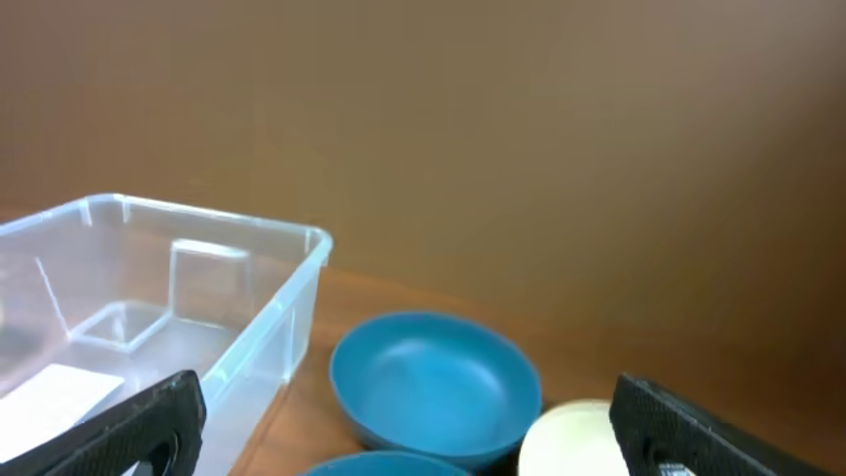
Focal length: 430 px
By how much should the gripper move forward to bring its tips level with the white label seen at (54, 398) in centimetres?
around 20.3 centimetres
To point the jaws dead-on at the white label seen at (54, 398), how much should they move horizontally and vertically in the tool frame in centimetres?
left: 31.7 centimetres, down: 21.0 centimetres
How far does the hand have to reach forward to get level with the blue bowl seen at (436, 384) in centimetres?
around 28.1 centimetres
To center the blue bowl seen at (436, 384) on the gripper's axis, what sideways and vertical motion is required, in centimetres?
right: 1.7 centimetres, down: 26.4 centimetres
